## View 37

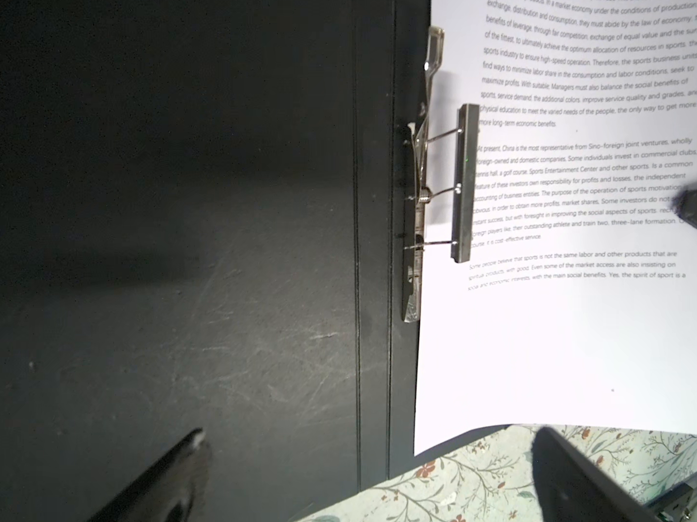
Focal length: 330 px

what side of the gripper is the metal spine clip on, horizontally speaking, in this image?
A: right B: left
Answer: A
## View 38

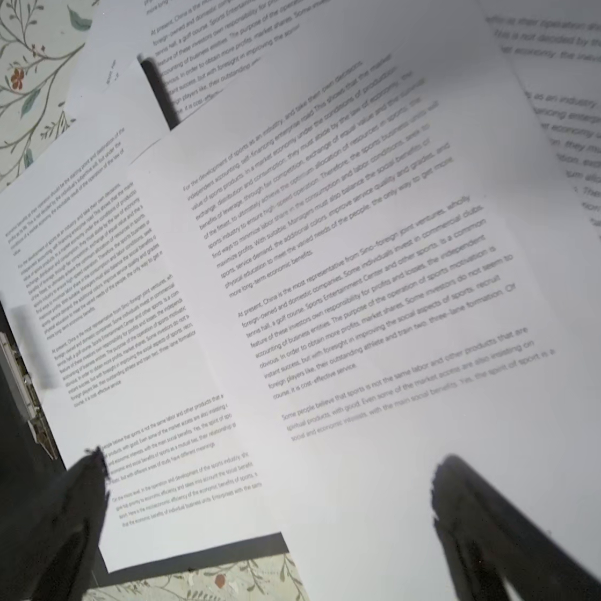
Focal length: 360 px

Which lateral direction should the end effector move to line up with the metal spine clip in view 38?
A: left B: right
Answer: A
